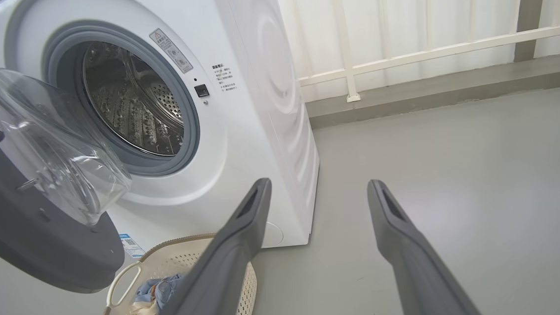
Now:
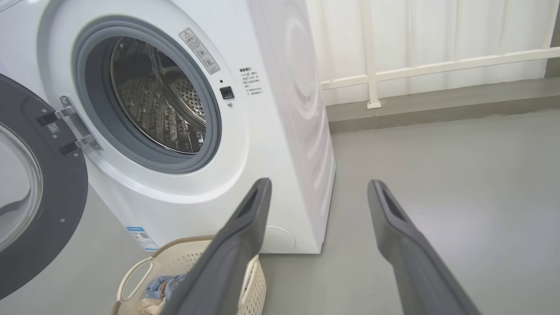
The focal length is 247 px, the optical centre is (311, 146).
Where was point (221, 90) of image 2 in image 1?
[196, 88]
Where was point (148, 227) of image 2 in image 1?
[133, 234]
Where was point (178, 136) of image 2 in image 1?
[158, 140]
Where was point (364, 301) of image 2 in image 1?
[352, 285]
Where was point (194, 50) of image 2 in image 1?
[165, 50]
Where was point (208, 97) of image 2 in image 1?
[184, 97]
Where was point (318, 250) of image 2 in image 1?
[305, 241]
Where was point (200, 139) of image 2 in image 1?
[180, 142]
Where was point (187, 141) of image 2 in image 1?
[167, 145]
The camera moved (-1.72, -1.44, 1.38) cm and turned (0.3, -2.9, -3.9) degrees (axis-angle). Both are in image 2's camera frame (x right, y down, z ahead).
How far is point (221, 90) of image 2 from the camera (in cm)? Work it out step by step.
Same point in image 1: (196, 88)
Lens distortion: small
With the camera's turn undone = (196, 88) rotated by (-0.3, 2.9, 3.9) degrees = (215, 83)
Disparity in y = 83 - 90 = -7 px, too small to triangulate
Estimated depth ≈ 44.5 cm
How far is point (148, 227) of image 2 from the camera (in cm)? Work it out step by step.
Same point in image 1: (133, 234)
Lens distortion: small
With the camera's turn undone = (133, 234) rotated by (-0.3, 2.9, 3.9) degrees = (146, 221)
Disparity in y = 221 - 227 = -6 px, too small to triangulate
Estimated depth ≈ 68.8 cm
